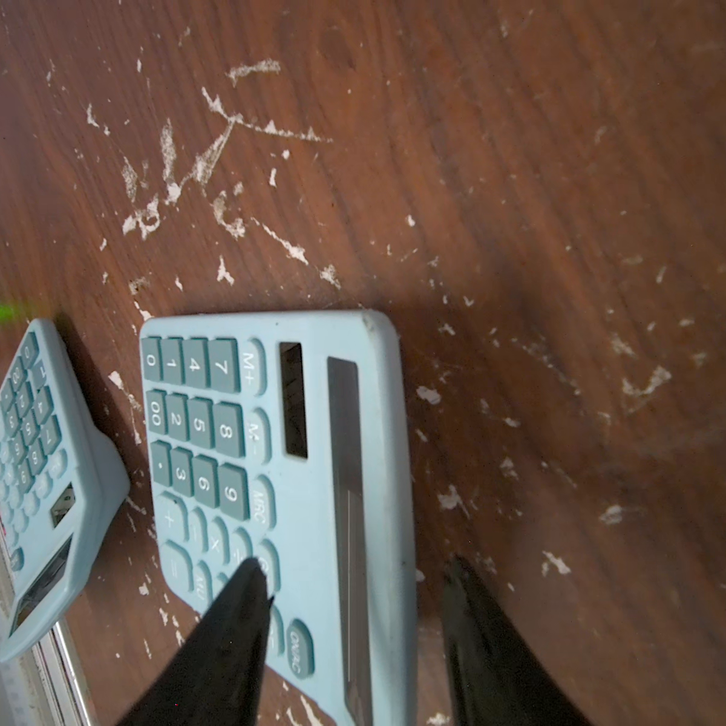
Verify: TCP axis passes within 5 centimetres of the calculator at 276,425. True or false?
True

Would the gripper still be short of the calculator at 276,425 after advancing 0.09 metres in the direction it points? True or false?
False

